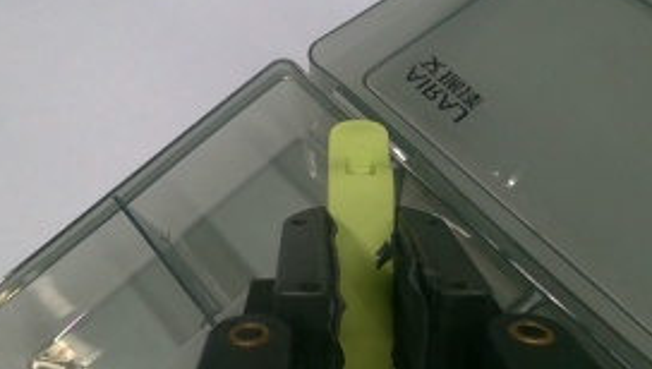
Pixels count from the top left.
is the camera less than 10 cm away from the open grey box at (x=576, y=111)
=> no
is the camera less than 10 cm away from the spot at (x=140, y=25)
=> no
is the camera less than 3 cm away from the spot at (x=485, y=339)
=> no
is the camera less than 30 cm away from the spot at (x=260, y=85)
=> yes
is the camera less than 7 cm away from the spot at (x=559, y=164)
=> no
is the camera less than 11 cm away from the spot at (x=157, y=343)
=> no
